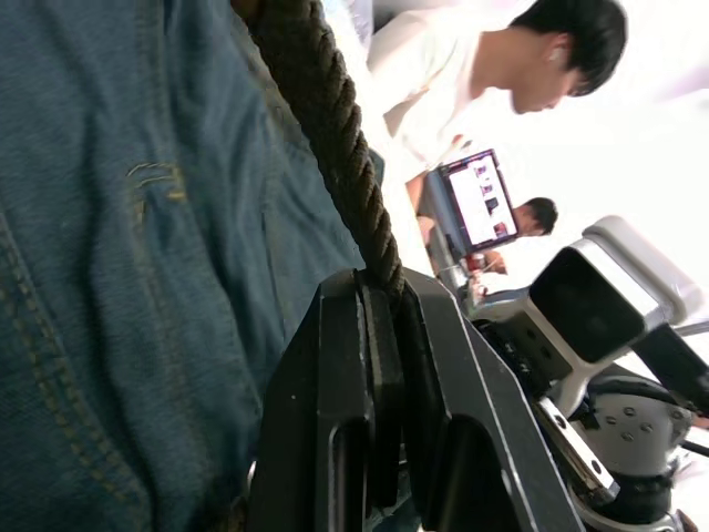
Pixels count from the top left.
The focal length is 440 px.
what's the real distance pixel column 463, row 39 to pixel column 203, row 266
1) 89.1 cm
2) 43.7 cm
1
Please verify whether the lens is less than 30 cm from pixel column 203, row 266.
1) Yes
2) No
1
Depth to pixel column 453, row 48, please.
1) 190.9 cm
2) 88.0 cm
2
Does the camera see pixel column 367, row 348 from a shorter distance than pixel column 50, row 45?
1) Yes
2) No
1
How much distance separates the camera from pixel column 527, row 413?
1) 0.7 cm
2) 3.0 cm
3) 6.0 cm
4) 1.5 cm
3
